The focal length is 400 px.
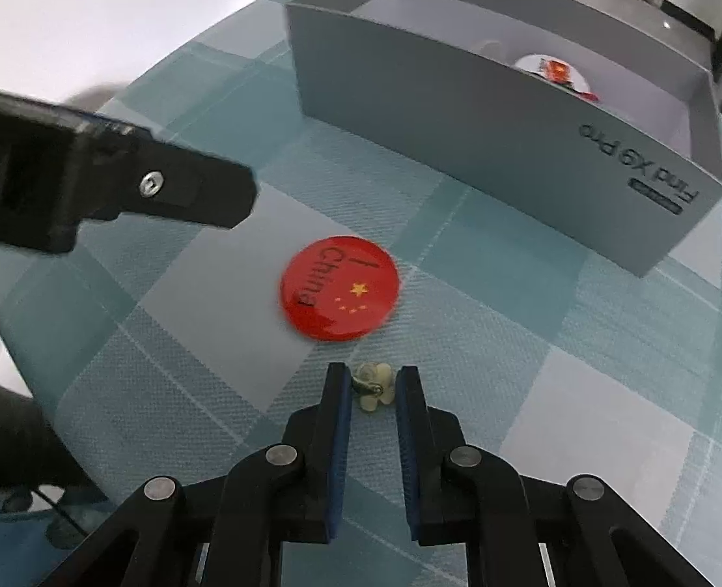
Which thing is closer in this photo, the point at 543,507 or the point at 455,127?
the point at 543,507

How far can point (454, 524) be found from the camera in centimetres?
6.5

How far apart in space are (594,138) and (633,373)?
3.42 inches

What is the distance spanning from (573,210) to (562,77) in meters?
0.082

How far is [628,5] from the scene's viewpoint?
1229 millimetres

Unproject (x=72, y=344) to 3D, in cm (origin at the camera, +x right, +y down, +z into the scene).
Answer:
(-12.1, 2.3, 13.6)

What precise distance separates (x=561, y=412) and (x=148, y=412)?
0.473 feet

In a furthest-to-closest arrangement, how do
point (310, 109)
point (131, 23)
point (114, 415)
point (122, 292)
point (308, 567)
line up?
point (131, 23) > point (310, 109) > point (122, 292) > point (114, 415) > point (308, 567)

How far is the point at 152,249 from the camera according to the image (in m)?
0.154

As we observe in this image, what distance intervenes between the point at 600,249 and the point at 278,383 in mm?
136

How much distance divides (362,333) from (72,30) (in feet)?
3.069

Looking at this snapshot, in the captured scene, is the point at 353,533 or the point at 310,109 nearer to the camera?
the point at 353,533

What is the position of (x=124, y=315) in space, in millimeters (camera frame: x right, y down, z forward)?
(-96, 10, 142)

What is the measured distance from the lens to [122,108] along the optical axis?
0.199 meters

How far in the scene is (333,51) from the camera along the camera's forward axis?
0.141 m

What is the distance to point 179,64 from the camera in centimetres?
21.6

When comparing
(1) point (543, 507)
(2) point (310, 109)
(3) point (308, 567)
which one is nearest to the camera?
(1) point (543, 507)

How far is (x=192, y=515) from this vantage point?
2.58 inches

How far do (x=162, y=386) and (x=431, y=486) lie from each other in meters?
0.103

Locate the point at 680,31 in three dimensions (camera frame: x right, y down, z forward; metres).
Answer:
(1.548, -1.252, 1.160)

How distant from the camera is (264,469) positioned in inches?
2.97

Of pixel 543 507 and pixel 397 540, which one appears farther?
pixel 397 540

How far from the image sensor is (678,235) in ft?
0.366
